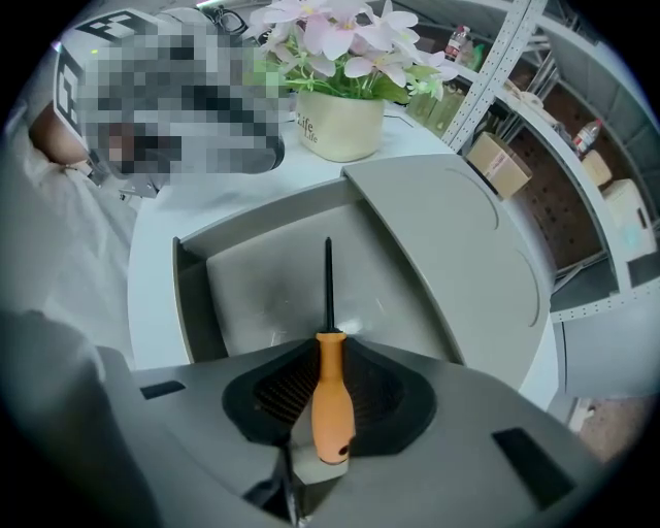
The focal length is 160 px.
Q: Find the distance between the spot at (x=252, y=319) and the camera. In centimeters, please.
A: 10.9cm
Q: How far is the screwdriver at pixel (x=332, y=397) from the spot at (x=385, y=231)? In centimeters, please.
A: 14.8cm
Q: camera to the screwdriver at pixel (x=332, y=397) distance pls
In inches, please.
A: 3.8in
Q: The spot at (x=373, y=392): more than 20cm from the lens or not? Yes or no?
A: No
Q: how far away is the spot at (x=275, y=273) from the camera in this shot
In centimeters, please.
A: 12.3cm
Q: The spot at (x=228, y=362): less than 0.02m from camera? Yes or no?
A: No
